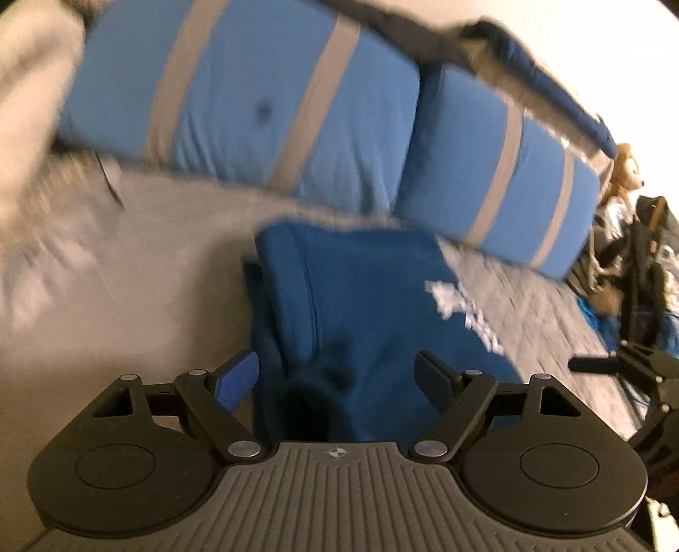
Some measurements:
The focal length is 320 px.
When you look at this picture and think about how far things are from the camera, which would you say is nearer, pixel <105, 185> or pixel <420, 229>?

pixel <105, 185>

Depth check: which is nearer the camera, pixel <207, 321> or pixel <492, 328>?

pixel <207, 321>

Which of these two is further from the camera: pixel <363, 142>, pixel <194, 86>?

pixel <363, 142>

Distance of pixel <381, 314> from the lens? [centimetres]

about 26.2 centimeters

